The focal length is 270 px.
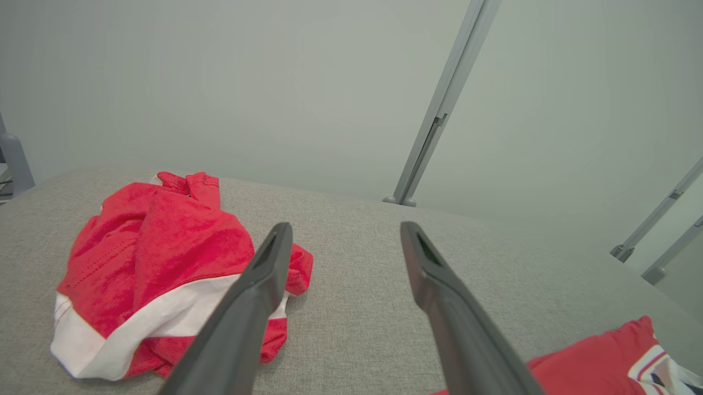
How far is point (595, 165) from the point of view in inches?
33.15

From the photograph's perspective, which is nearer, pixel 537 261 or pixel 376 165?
pixel 537 261

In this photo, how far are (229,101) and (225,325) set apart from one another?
25.54 inches

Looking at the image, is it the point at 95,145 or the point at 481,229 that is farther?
the point at 95,145

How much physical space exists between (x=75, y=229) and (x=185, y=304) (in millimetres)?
201

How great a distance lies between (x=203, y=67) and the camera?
1.859 ft

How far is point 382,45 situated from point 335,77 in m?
0.13

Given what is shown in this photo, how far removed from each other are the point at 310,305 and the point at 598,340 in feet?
0.97

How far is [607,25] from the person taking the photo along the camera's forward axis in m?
0.64

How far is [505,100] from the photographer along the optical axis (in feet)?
2.36

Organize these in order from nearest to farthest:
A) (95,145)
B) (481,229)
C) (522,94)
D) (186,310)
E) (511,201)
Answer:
(186,310) < (481,229) < (95,145) < (522,94) < (511,201)

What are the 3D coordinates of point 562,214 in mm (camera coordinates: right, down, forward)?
(737, 60, 936)

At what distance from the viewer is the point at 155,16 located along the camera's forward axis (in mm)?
503

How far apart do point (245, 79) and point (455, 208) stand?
70.5cm

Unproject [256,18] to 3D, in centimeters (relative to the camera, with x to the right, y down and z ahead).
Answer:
(-18.9, -36.0, 53.6)

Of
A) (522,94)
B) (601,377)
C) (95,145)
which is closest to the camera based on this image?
(601,377)

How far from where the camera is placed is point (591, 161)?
2.746 feet

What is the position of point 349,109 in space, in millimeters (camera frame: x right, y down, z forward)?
(-4, -214, 667)

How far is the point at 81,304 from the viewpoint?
0.579 feet

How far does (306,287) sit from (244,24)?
1.804 ft

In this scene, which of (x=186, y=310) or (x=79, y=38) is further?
(x=79, y=38)

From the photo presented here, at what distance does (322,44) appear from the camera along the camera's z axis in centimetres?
58.2

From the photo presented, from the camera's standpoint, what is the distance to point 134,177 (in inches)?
15.11
